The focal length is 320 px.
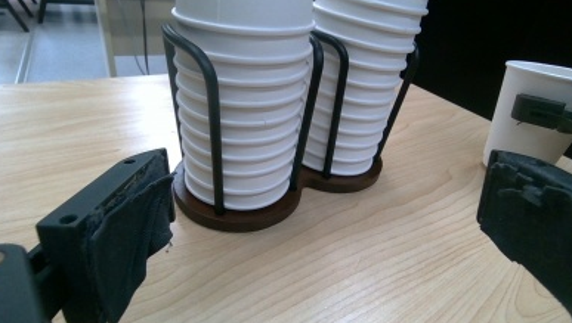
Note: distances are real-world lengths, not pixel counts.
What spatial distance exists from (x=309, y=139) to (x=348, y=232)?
0.278 feet

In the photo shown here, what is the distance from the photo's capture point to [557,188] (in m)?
0.069

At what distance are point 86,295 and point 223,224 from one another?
167mm

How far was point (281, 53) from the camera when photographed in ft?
0.585

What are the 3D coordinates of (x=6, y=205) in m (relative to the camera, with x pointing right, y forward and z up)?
(-0.198, 0.231, -0.031)

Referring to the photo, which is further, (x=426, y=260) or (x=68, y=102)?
(x=68, y=102)

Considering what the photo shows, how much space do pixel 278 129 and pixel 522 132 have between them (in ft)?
0.802

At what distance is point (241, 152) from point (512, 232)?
15.4 centimetres

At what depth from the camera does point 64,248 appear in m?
0.060

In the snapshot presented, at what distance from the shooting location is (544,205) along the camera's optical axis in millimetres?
71

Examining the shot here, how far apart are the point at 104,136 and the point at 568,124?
41.7cm

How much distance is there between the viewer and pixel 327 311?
0.192 metres

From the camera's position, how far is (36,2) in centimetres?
296.8

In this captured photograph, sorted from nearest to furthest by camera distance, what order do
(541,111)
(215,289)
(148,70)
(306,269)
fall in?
(215,289) < (306,269) < (541,111) < (148,70)

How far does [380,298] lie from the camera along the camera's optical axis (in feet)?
0.667

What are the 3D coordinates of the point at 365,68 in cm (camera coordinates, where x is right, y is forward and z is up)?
(5.9, 23.4, 6.9)

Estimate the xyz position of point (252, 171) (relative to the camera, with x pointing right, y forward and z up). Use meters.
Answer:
(-0.023, 0.217, -0.007)

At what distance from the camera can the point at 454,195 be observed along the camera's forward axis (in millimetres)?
308

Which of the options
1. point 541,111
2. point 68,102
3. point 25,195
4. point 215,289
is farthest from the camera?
point 68,102

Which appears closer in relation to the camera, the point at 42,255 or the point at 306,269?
the point at 42,255

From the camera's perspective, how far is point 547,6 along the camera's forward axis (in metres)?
0.922

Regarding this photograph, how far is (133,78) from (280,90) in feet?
1.101

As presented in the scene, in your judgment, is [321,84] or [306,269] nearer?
[306,269]
